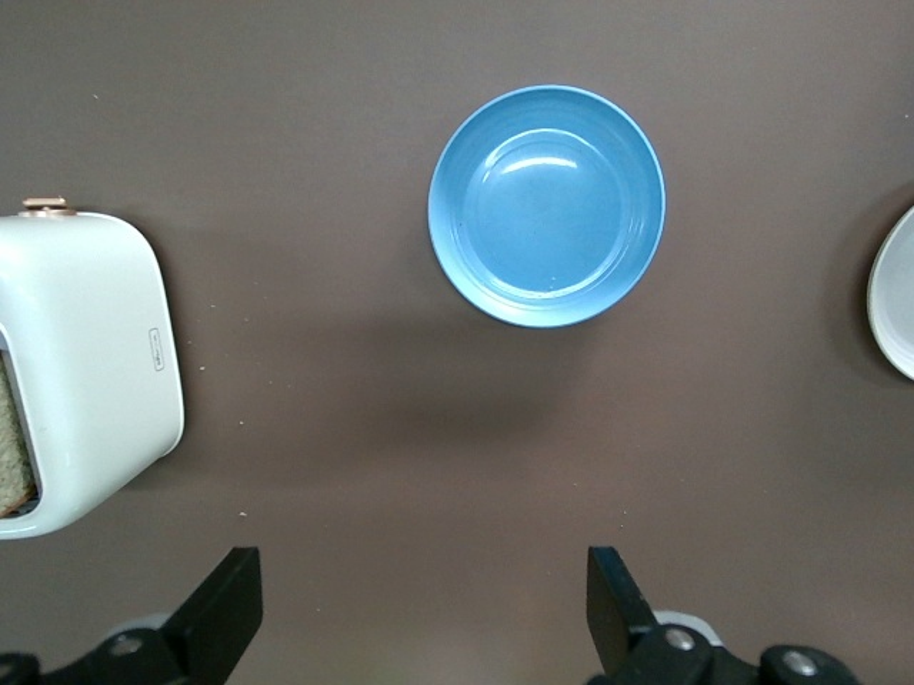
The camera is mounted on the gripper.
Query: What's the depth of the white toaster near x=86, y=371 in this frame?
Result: Roughly 39.2 centimetres.
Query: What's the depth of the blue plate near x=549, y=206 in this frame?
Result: Roughly 48.2 centimetres.
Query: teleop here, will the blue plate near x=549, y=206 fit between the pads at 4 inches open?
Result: No.
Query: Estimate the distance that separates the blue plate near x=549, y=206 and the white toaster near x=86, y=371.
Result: Roughly 38.3 centimetres.
